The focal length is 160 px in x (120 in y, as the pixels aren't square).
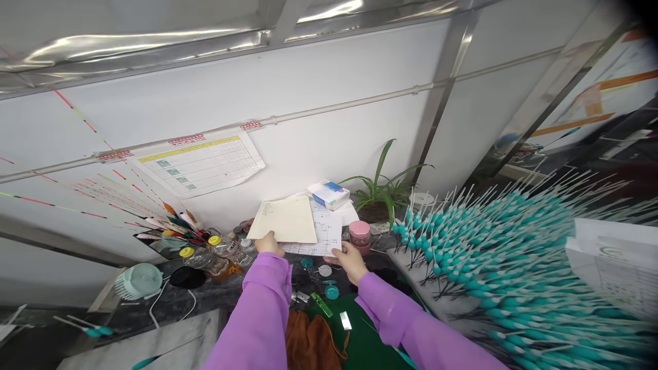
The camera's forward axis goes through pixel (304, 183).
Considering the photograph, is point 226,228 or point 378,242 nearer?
point 378,242

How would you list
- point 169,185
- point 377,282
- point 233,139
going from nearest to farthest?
1. point 377,282
2. point 233,139
3. point 169,185

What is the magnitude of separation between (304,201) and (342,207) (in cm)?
13.7

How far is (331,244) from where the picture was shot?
0.445m

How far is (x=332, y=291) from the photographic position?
47.0 cm

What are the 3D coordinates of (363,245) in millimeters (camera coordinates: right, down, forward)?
(190, 266, 530)

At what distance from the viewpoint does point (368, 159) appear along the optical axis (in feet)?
2.038

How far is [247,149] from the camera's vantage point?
0.458 metres

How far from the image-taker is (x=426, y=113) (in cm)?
52.0

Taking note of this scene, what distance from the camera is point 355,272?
0.340m

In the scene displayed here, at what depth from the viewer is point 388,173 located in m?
0.731

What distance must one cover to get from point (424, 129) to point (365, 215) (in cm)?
45.3

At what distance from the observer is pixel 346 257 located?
369 millimetres

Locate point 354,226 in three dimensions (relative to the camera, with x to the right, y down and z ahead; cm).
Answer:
(13.8, 16.2, 46.1)

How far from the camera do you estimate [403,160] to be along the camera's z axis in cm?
67.8

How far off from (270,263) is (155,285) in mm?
630

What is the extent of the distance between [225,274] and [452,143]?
109.2 cm

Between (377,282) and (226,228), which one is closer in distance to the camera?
(377,282)

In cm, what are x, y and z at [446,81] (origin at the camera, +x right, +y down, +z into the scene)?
(36.5, -35.1, 42.2)

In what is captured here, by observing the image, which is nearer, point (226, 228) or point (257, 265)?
point (257, 265)

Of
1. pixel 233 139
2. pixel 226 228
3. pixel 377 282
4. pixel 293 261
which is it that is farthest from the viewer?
pixel 226 228

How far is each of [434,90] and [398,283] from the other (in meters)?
0.731

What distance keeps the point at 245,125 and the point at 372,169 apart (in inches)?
19.39
